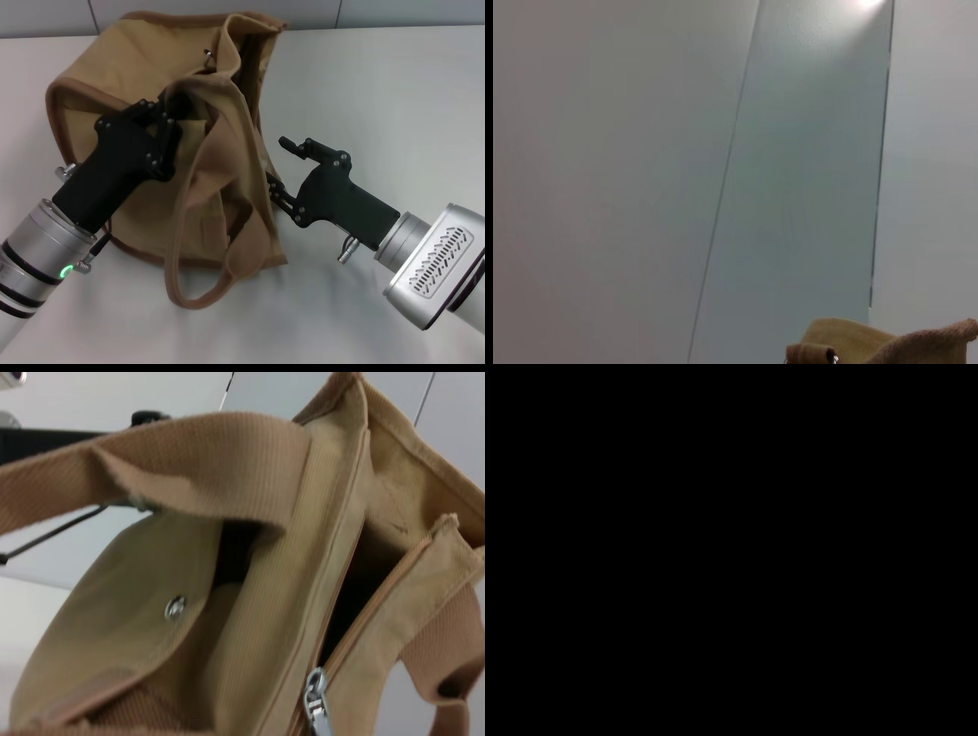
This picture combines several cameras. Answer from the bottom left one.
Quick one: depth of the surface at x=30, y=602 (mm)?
I'd estimate 708 mm.
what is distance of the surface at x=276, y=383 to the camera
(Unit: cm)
Estimated at 77.1 cm.
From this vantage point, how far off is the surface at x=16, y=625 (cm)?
That's 65.7 cm.
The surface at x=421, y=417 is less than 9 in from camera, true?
Nope.
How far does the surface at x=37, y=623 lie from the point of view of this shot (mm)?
The camera is 683 mm from the surface at x=37, y=623.
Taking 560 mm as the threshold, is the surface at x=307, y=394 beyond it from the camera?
Yep.
